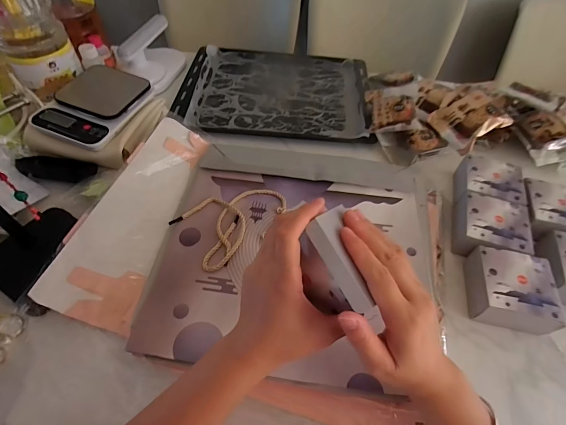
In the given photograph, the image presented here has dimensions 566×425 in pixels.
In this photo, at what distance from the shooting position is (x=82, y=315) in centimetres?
37.2

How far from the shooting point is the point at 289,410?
1.110 ft

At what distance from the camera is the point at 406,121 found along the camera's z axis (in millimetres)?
569

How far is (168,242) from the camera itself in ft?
1.436

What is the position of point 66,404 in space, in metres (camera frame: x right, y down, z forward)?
(-0.226, 0.200, 0.339)

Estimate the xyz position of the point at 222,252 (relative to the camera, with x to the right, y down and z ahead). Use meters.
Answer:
(-0.080, 0.053, 0.429)

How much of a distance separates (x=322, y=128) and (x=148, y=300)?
0.424 metres

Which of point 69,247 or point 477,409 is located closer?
point 477,409

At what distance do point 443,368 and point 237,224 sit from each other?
290 millimetres

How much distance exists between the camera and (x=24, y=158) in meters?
0.510

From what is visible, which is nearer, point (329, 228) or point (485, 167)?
point (329, 228)

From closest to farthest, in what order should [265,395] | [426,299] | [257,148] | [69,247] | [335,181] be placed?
[426,299] < [265,395] < [69,247] < [335,181] < [257,148]

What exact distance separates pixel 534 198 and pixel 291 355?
433mm

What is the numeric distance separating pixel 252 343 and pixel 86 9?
2.306 ft

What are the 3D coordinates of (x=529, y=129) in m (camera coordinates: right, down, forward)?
(0.432, -0.145, 0.569)

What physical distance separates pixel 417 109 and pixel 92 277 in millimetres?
584

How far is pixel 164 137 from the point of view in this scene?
52.5 centimetres

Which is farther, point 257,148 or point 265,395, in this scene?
point 257,148

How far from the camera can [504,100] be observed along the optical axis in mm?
605

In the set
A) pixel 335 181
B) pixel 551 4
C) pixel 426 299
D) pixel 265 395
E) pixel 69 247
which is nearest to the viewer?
pixel 426 299

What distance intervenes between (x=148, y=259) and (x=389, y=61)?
0.892m

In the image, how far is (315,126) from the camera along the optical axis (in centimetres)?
62.4

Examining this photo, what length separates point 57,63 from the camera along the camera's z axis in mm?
554
